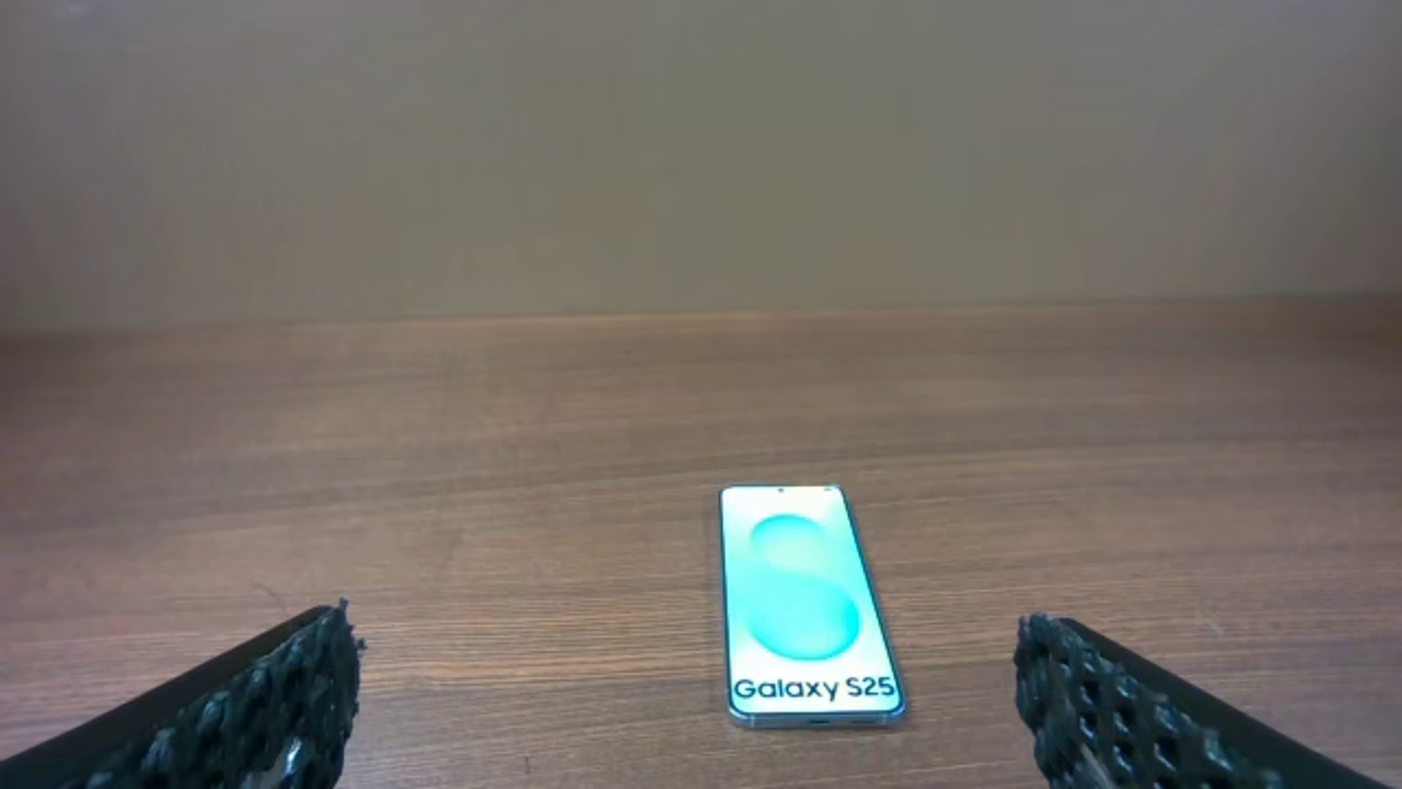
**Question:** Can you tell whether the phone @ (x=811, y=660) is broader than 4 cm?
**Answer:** yes

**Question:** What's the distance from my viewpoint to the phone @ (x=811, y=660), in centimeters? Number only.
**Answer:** 29.4

